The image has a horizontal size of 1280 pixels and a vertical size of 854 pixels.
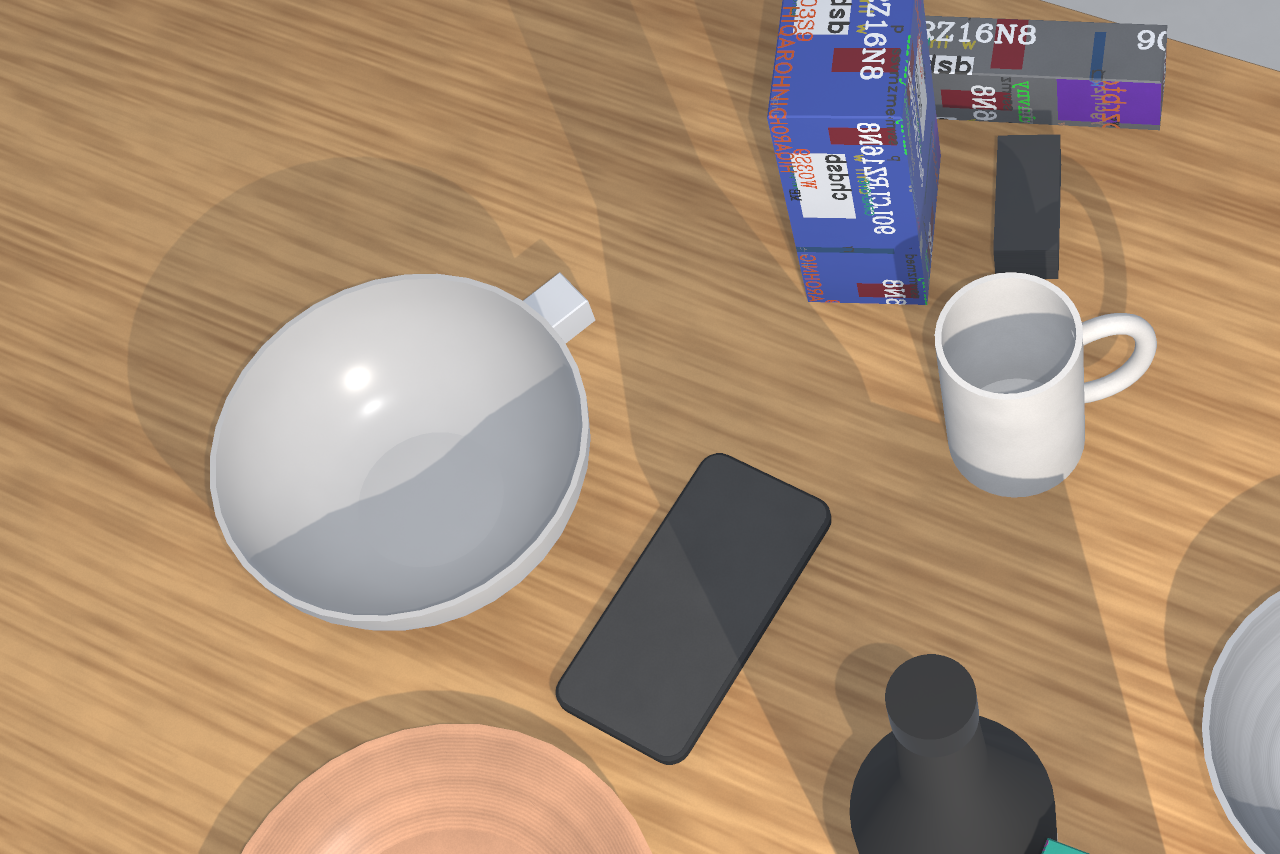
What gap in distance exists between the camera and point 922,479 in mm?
1133

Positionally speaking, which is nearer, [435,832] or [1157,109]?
[435,832]

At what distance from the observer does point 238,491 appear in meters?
1.14

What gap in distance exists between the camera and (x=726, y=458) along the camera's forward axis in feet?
3.77

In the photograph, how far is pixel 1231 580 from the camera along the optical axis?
3.545ft

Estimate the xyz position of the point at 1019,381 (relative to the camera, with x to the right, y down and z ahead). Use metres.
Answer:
(0.187, -0.022, 1.144)

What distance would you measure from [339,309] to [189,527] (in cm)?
14.0

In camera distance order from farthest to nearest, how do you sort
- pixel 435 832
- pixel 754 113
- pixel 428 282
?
pixel 754 113 > pixel 428 282 > pixel 435 832

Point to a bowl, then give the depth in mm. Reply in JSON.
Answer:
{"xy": [401, 452], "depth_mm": 1188}

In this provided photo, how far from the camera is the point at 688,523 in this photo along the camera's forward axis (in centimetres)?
113.5

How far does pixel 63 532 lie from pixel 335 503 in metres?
0.15

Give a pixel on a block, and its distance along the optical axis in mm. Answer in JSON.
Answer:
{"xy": [562, 307], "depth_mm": 1191}

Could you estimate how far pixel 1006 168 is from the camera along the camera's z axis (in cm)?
117.5

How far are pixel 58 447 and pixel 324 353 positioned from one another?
16.4 cm

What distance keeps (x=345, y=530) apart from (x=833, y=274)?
0.28m

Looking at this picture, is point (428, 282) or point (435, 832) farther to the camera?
point (428, 282)

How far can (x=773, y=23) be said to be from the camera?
1278mm

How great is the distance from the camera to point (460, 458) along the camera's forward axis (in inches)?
46.46

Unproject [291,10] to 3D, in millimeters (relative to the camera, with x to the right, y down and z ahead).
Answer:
(-202, -242, 1344)
